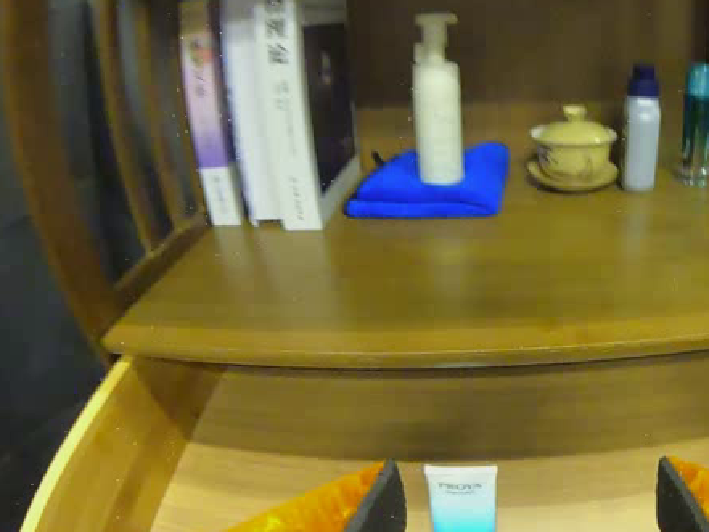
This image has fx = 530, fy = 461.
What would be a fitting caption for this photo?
A gripper reaches into an open wooden drawer beneath a shelf of books and bottles.
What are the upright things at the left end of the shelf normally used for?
They are books, which are normally used for reading.
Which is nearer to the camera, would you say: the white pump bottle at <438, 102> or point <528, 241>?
point <528, 241>
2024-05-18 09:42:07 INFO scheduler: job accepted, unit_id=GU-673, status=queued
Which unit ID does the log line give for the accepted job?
The log line gives the unit ID as GU-673.
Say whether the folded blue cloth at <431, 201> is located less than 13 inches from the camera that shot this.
Nope.
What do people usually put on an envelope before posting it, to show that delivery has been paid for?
A postage stamp
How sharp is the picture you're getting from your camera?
Rather soft and slightly blurry
